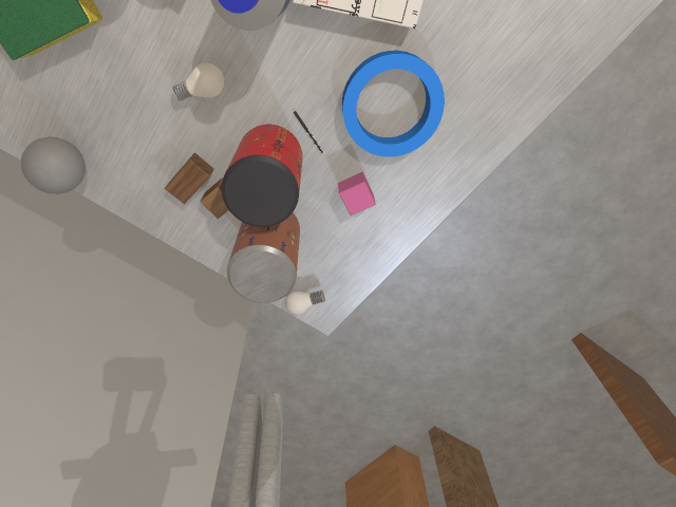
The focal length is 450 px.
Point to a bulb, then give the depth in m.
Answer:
(200, 82), 0.439 m

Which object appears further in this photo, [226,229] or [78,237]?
[78,237]

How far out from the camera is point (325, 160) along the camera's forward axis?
0.520m

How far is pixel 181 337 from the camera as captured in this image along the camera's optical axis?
919 millimetres

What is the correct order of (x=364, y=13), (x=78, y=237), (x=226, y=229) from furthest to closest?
1. (x=78, y=237)
2. (x=226, y=229)
3. (x=364, y=13)

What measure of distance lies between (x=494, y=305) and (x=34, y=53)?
131.3 cm

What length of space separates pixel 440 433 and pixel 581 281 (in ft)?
2.454

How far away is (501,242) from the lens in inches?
51.24

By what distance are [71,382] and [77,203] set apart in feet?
1.554

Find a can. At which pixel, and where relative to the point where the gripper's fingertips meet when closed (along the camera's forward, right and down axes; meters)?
[264,176], offset (0.312, -0.052, -0.105)

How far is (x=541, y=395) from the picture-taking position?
163.9 cm

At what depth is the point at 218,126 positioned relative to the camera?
1.621ft

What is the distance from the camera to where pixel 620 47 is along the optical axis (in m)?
1.045

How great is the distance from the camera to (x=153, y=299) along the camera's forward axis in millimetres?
944

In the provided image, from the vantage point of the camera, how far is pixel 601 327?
148.1cm

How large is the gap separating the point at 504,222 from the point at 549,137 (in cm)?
24.3

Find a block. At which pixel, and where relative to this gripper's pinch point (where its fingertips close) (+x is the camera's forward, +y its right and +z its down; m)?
(356, 193), offset (0.409, 0.037, -0.102)

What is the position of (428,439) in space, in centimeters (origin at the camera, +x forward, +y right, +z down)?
(175.5, 34.4, 71.7)

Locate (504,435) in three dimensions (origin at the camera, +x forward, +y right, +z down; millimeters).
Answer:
(1752, 629, 692)
